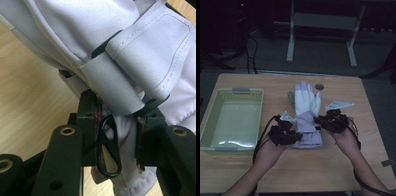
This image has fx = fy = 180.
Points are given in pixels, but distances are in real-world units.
Query: how far the point at x=130, y=187 from the point at x=100, y=131
Result: 3.7 cm.
Query: How far away does the point at x=147, y=154 sit from the point where this was shot?
Result: 8.1 cm.
Query: Need to know the nearer one: the point at x=45, y=104 or the point at x=124, y=75.
Result: The point at x=124, y=75.
Query: From where this photo was taken, how far away is the point at x=118, y=104?
Result: 8.1 cm.
Query: How much distance separates the camera from the point at x=130, y=187?
Result: 9.6 cm.
Query: camera to the point at x=100, y=131 distance pls
Result: 8.7 cm.
Query: Less than 3.6 cm from the camera: is that where the point at x=117, y=113 is?
Result: No.
